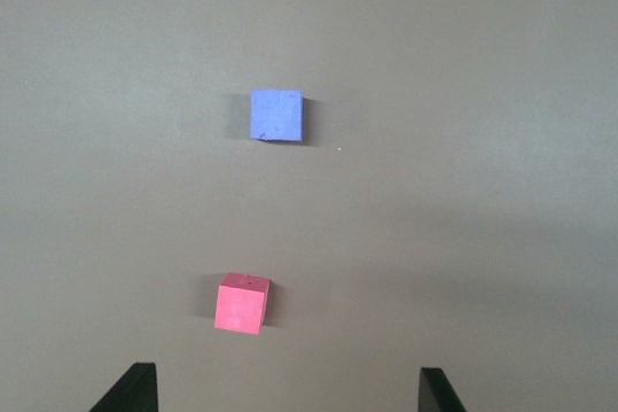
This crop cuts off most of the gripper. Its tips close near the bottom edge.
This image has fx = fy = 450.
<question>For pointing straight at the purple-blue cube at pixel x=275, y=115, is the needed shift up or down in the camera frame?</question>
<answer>up</answer>
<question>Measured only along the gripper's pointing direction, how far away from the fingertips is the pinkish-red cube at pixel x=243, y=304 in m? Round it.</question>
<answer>0.41</answer>
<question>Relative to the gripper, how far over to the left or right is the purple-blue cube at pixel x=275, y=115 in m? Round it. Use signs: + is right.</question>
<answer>-0.04</answer>
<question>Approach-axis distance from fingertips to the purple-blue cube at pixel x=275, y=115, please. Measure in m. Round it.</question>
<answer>0.39</answer>
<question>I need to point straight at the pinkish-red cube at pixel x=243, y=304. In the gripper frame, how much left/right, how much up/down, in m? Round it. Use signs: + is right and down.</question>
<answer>[-0.09, 0.08]</answer>
